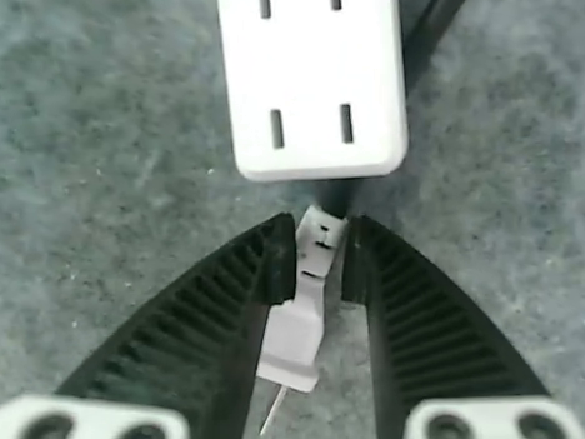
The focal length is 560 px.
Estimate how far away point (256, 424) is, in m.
0.143
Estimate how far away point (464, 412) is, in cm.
7.6
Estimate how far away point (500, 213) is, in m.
0.122
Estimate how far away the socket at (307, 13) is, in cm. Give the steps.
Real size ≈ 3.1 cm
Edges: (220, 20), (398, 7)
Apparent size = √((398 - 220)² + (20 - 7)²) = 178 px
Depth = focal length · real size / apparent size = 560 · 3.1 / 178 = 9.8 cm
